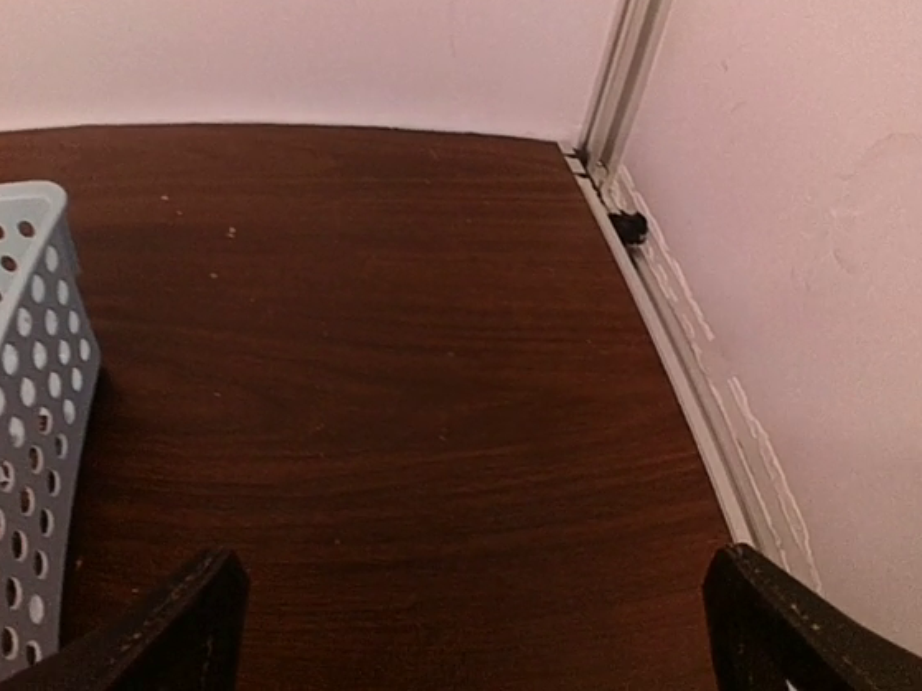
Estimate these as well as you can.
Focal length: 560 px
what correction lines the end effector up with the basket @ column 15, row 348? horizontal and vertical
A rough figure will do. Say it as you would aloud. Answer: Five inches left; one inch up
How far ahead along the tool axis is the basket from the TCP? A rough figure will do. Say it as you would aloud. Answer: Two inches
